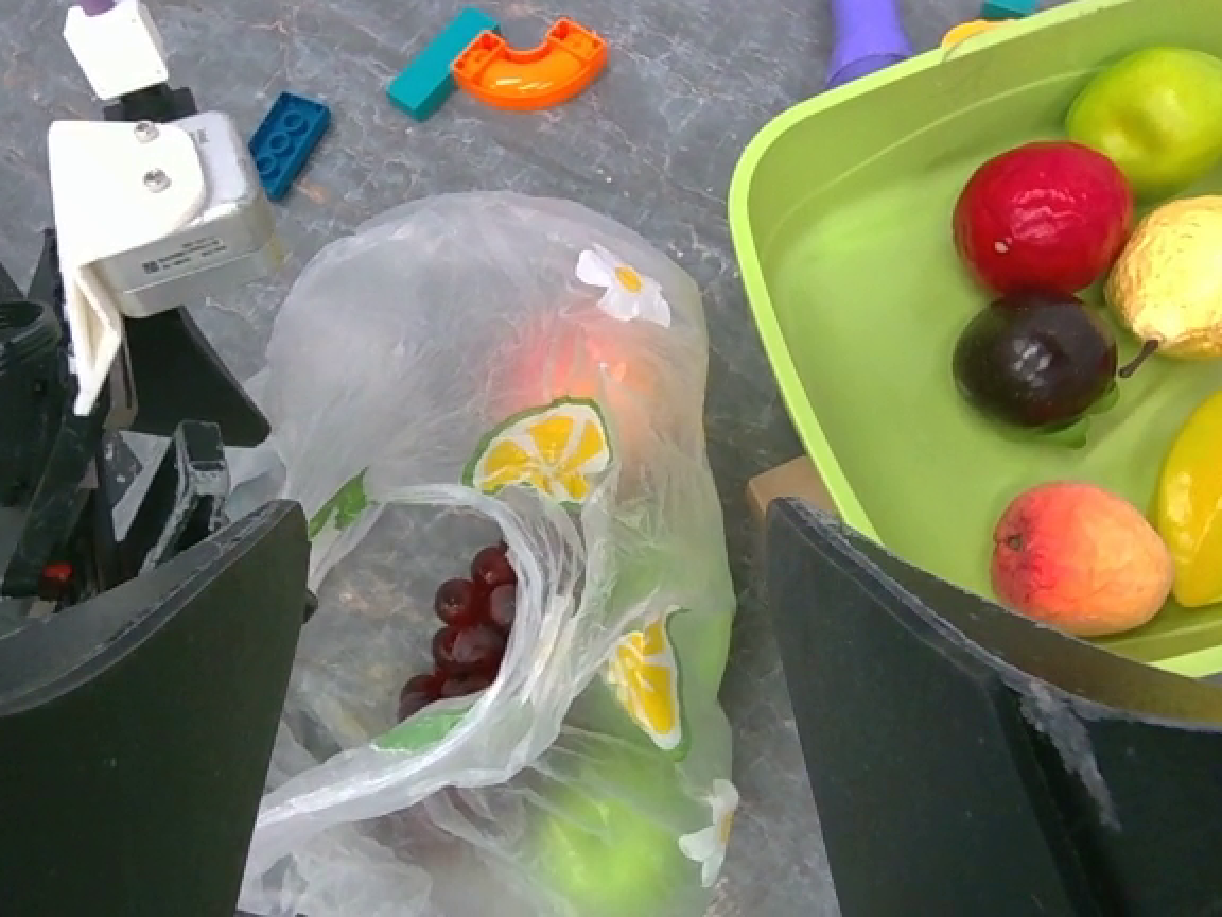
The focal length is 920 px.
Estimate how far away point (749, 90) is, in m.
0.52
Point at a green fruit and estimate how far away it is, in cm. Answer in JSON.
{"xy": [1157, 111], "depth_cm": 41.3}
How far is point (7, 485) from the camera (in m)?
0.24
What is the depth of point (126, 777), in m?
0.09
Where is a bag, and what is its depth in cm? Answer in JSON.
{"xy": [425, 366], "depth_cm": 35.6}
